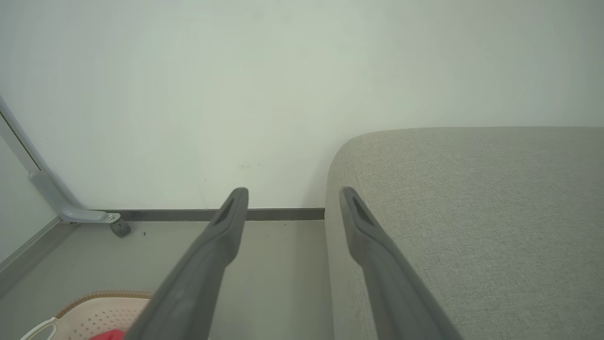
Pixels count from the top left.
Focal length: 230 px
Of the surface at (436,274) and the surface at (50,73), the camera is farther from the surface at (50,73).
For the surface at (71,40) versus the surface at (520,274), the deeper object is the surface at (71,40).
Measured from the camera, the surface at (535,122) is 20.6 in away.
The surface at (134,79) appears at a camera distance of 20.4 in.
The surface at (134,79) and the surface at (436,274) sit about 27.0 in from each other.
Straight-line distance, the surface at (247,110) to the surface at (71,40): 16.2 in.
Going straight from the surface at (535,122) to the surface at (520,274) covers 21.0 in.
